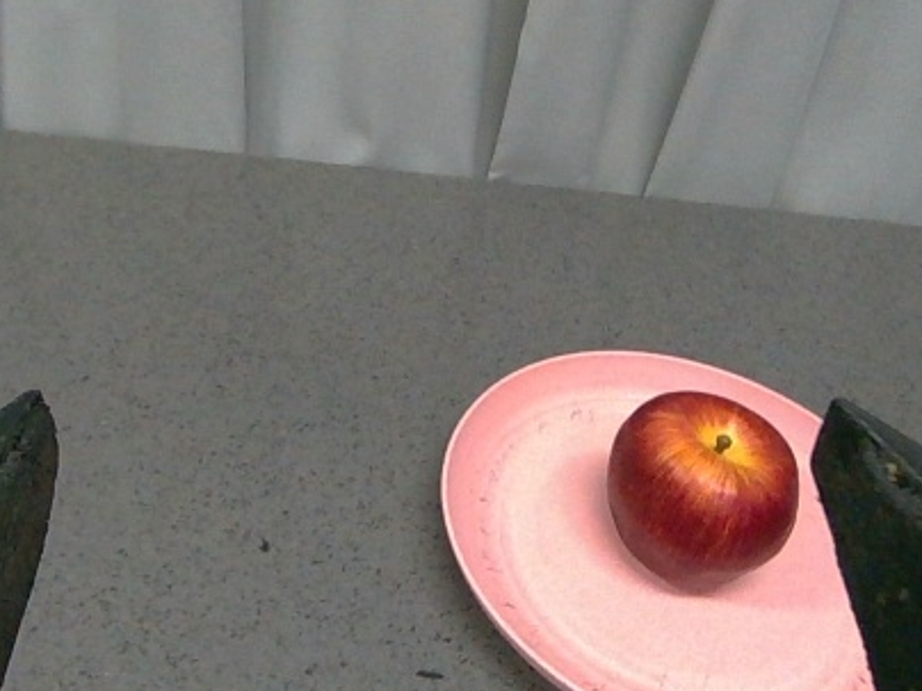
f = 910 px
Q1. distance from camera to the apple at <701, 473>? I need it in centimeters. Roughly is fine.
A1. 38

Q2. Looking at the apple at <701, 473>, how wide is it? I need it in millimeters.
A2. 78

